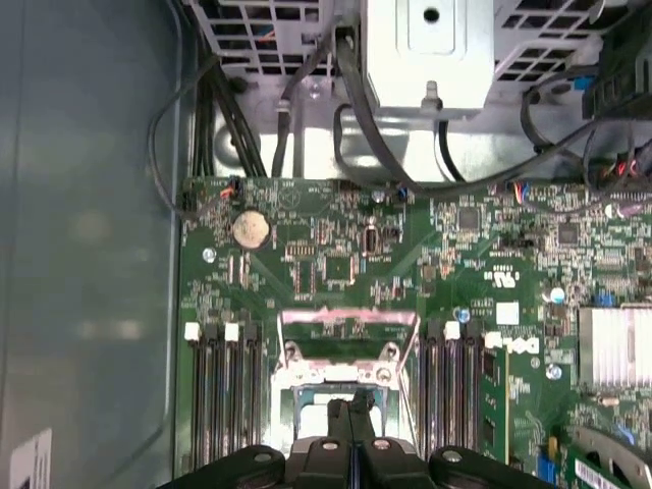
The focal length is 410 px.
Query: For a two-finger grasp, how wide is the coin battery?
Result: approximately 0.021m
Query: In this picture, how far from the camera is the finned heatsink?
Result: approximately 0.220m
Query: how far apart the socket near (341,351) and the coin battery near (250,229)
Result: approximately 0.085m
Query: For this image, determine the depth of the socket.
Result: approximately 0.226m
